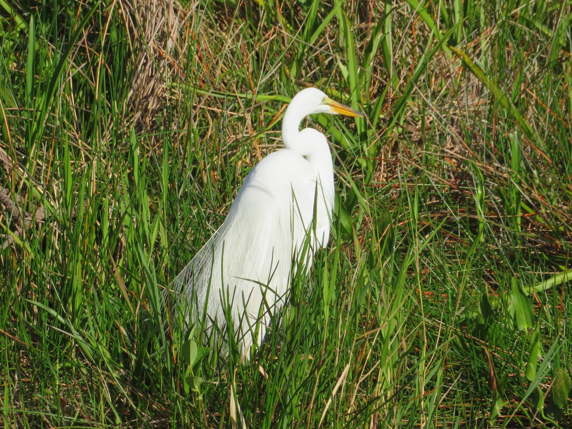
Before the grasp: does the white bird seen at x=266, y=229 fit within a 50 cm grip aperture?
yes
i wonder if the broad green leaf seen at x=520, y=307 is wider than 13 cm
no
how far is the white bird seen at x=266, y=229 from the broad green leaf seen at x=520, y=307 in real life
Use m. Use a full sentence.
Going straight from the broad green leaf seen at x=520, y=307 to the white bird seen at x=266, y=229 covers 0.684 m.
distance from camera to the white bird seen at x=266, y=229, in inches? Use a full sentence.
In this image, the depth of the white bird seen at x=266, y=229 is roughly 96.5 in.
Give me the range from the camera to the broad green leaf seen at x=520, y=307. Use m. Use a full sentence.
The broad green leaf seen at x=520, y=307 lies at roughly 2.188 m from the camera.
